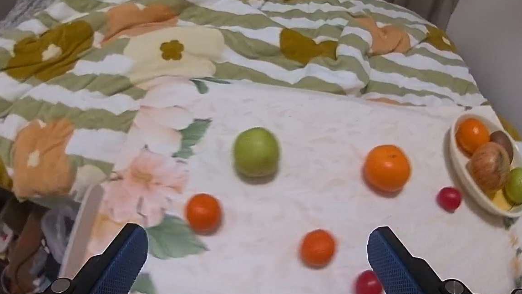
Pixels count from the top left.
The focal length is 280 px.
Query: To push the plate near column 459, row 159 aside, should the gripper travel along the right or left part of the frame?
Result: right
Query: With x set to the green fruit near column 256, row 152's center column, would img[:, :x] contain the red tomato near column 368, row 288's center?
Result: no
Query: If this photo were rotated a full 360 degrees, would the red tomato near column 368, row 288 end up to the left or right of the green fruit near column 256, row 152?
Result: right
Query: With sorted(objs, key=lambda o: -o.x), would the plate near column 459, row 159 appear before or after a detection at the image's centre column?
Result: before
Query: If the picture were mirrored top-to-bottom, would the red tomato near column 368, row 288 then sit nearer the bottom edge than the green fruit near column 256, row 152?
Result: no
